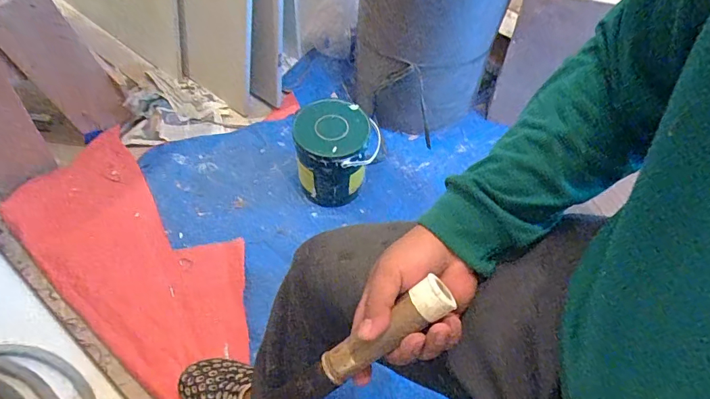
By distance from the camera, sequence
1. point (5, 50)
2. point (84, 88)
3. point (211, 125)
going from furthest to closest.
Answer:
1. point (211, 125)
2. point (84, 88)
3. point (5, 50)

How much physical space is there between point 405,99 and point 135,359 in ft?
2.782

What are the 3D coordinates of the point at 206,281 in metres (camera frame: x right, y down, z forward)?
(-0.335, 0.186, 0.982)

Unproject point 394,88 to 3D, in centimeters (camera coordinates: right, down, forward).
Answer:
(9.9, -27.6, 108.6)

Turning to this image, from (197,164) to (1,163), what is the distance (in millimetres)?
443

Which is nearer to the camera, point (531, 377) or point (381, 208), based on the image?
point (531, 377)

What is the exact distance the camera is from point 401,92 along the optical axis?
1.099 metres

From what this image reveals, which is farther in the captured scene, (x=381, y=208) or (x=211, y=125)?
(x=211, y=125)

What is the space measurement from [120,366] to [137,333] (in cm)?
6.6

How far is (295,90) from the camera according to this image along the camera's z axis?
1.292 metres

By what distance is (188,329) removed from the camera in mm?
913

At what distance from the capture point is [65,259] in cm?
97.5

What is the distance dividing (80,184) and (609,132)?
45.90 inches

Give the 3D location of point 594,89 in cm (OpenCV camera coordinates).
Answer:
(19.3, -8.9, 35.0)

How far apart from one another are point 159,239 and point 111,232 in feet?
0.379

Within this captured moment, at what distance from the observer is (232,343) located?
2.989 ft

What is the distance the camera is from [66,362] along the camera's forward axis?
2.445 feet

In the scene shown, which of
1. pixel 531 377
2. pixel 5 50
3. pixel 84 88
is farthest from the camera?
pixel 84 88

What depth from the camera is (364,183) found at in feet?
3.649

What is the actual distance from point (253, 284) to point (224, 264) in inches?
3.44

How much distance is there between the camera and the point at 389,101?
3.679 ft

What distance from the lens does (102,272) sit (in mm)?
972

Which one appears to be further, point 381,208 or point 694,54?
point 381,208
